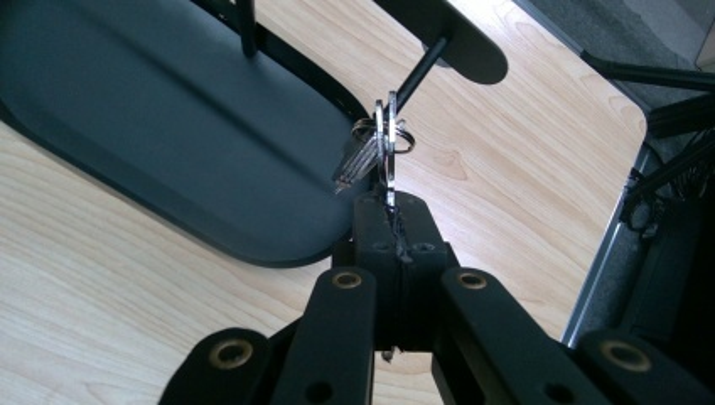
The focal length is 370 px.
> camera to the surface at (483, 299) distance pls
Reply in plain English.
The estimated depth of the surface at (483, 299) from the camera is 6.7 cm.
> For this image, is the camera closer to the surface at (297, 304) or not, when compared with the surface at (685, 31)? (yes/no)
yes
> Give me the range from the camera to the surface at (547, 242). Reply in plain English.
Measured from the camera, the surface at (547, 242) is 35.9 cm away.
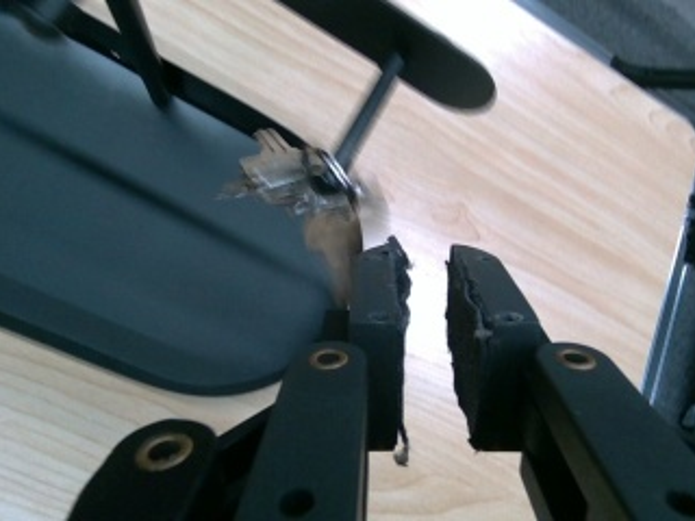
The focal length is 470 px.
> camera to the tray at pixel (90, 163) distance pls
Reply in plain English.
The estimated depth of the tray at pixel (90, 163) from the camera is 26.7 cm.
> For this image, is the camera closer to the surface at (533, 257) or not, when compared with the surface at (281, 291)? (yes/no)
no
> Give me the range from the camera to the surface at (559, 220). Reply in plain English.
Measured from the camera, the surface at (559, 220) is 33.8 cm away.
